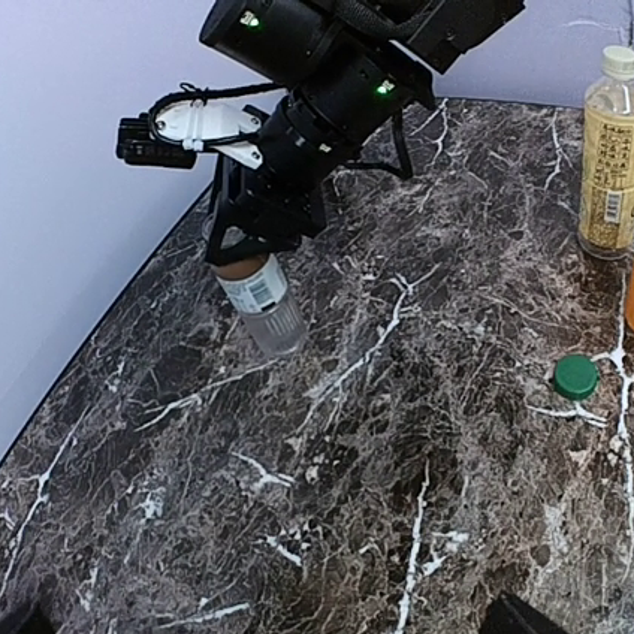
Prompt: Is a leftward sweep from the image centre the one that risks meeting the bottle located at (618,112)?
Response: No

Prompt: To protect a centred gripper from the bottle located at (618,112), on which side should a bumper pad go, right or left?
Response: Right

